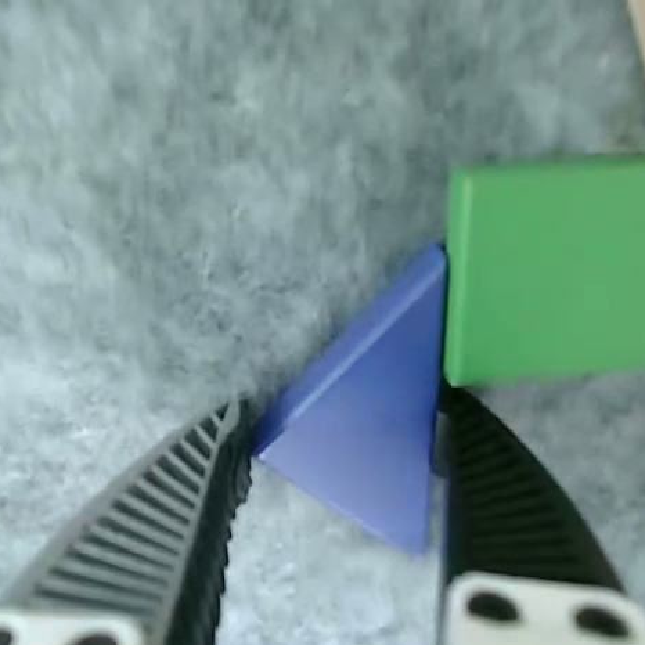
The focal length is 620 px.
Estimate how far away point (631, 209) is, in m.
0.096
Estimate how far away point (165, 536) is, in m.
0.089
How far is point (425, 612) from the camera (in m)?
0.145
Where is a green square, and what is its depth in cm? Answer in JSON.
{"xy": [561, 270], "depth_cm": 10.0}
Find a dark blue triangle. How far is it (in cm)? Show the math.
Position in the image: (360, 431)
Edge pixels: (287, 388), (436, 398)
Size in pixels = sqrt((436 - 287)^2 + (398 - 388)^2) = 149 px
Real size: about 2.7 cm
Depth = focal length * real size / size in pixels = 620 * 2.7 / 149 = 11.2 cm
